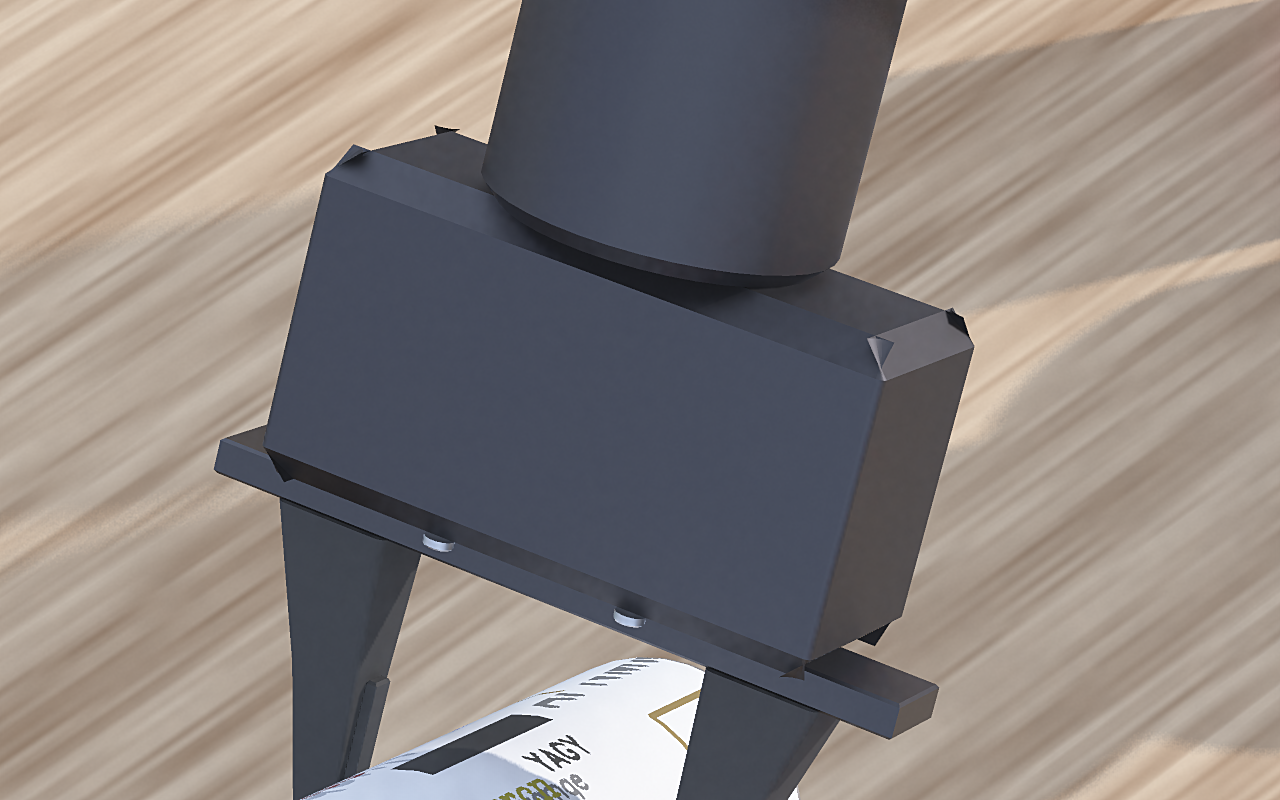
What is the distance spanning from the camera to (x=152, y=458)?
1.131 metres

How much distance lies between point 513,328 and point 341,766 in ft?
0.282

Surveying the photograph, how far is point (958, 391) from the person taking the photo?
838 millimetres

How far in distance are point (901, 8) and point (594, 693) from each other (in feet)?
0.453

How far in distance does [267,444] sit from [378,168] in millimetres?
48

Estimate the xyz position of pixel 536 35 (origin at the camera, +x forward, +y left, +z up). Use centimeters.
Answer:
(81.7, 1.5, 5.4)

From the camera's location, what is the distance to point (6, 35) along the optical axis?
3.896 ft

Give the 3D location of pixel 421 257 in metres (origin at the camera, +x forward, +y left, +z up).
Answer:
(0.837, 0.033, 0.022)

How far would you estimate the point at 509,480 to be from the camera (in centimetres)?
83.6

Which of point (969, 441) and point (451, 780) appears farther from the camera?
point (969, 441)

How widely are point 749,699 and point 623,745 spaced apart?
1.87 inches

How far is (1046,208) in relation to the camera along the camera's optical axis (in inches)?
45.92

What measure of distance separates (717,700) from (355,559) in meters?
0.065

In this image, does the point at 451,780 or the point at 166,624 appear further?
the point at 166,624

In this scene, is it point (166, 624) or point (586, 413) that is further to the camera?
point (166, 624)

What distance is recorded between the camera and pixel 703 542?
823mm

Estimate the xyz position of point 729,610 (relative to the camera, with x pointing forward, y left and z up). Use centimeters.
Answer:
(82.3, -1.3, -3.2)

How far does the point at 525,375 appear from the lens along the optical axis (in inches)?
32.75

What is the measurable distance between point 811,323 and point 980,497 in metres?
0.319

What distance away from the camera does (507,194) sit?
82.2 centimetres

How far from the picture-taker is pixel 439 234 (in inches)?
32.86
